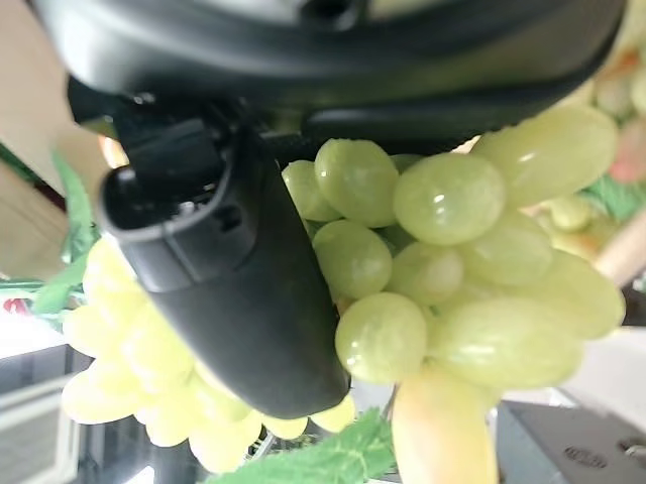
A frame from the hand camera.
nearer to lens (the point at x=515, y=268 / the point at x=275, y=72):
point at x=275, y=72
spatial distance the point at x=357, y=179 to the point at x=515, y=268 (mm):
50
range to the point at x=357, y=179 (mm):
80
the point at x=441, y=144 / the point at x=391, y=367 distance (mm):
60
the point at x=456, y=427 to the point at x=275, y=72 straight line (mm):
90
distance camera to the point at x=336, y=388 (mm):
88
